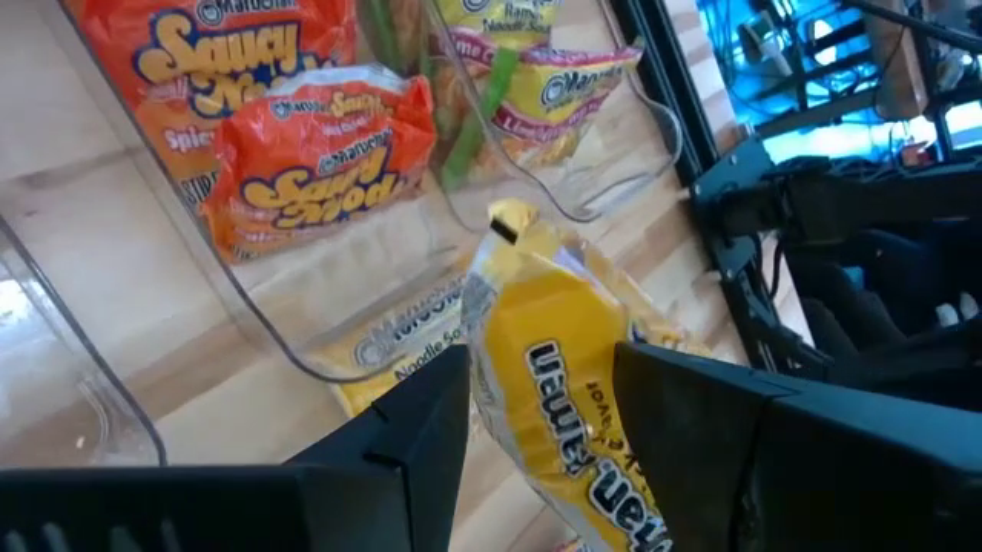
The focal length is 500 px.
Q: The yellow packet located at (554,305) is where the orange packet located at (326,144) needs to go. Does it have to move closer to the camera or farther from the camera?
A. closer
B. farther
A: A
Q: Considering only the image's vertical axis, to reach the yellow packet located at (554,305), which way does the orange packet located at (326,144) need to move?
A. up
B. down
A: B
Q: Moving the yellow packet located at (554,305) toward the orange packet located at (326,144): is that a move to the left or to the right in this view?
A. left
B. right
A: A
